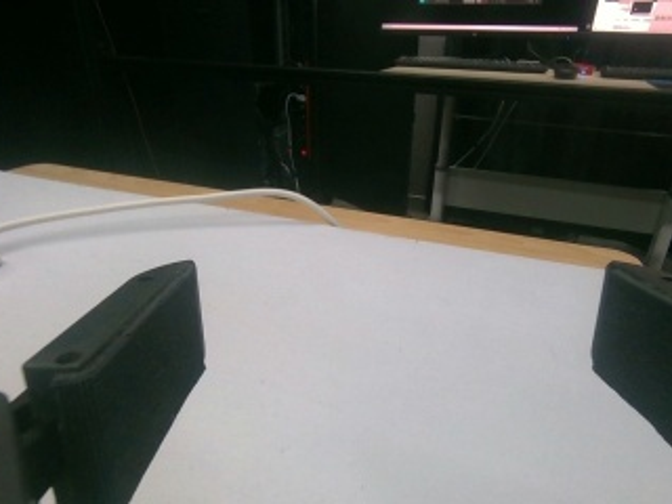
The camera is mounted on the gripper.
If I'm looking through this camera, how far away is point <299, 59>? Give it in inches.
about 82.0 inches
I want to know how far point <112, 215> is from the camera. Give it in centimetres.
about 45.5 centimetres
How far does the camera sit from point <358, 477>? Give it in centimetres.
about 19.1 centimetres
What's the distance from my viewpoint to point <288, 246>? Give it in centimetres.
about 39.7 centimetres
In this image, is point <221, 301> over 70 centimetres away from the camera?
no
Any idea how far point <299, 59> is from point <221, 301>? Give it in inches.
about 78.4 inches
